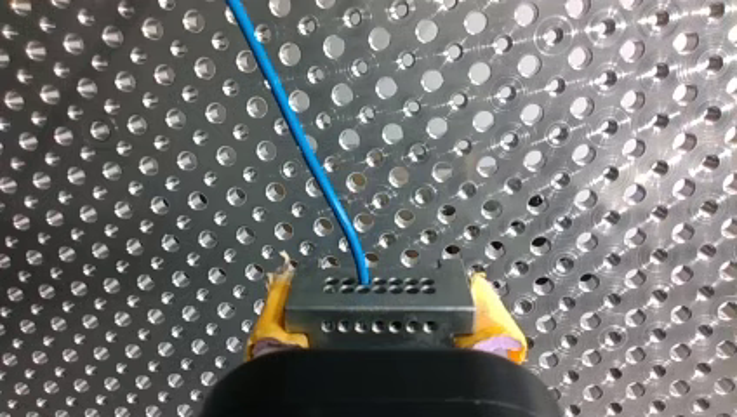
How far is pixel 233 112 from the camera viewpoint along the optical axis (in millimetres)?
241

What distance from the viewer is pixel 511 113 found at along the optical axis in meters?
0.225

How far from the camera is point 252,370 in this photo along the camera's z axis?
82 mm

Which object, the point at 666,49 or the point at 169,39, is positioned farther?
the point at 169,39

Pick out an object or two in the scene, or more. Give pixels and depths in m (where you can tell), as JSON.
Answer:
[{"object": "blue cable", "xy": [296, 131]}, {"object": "grey connector block", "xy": [379, 306], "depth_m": 0.113}]

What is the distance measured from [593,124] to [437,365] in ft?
0.579

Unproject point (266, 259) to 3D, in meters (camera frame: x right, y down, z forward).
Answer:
(-0.052, 0.018, 0.263)

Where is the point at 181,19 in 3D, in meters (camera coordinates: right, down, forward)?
(-0.083, -0.089, 0.231)

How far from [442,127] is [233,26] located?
0.101m

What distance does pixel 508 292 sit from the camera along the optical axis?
0.825ft

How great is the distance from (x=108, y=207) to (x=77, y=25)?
0.284 feet

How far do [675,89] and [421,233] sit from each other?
121 mm

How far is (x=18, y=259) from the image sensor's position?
28.3 cm

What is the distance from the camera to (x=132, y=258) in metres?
0.273

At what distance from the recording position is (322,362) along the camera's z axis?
0.269 ft

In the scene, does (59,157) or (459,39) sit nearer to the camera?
(459,39)

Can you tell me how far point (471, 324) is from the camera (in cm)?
11.3

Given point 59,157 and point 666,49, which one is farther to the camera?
point 59,157
